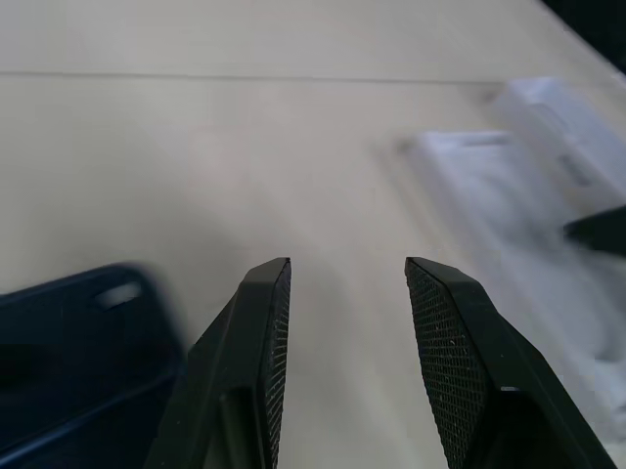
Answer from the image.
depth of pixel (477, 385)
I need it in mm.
About 61 mm from the camera.
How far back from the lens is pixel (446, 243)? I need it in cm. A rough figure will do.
Estimated at 21 cm.
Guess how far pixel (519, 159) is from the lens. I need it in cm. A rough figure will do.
About 30 cm from the camera.
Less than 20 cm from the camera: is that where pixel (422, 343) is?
Yes
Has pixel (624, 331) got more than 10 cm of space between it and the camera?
Yes
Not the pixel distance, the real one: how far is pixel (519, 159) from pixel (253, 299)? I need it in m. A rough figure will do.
Somewhere around 0.29 m.
